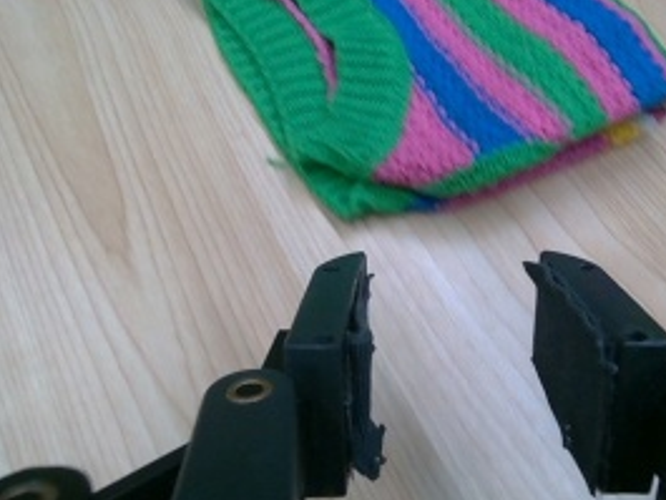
What depth does the camera see the spot at pixel (581, 109) at?
0.163m
What's the depth of the spot at pixel (182, 172) in this frame?
0.171m
how far away is the spot at pixel (526, 360) from the camera in this shot
0.147m
Work out how far the spot at pixel (526, 360) is from the spot at pixel (441, 79).
0.093m
What's the depth of the spot at pixel (652, 46) in this frame?
0.168m
